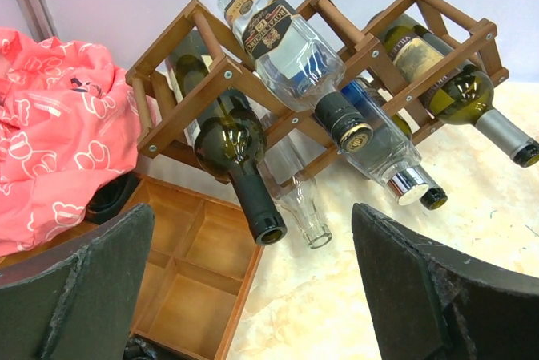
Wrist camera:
1. If you cut the photo in half but wanted to keep the black cap located at (532, 153), which half would you throw away, right or left?
left
2. For the quickest grab of the wine rack located at (362, 54), should the gripper parked at the left or right edge of the picture be used?
right
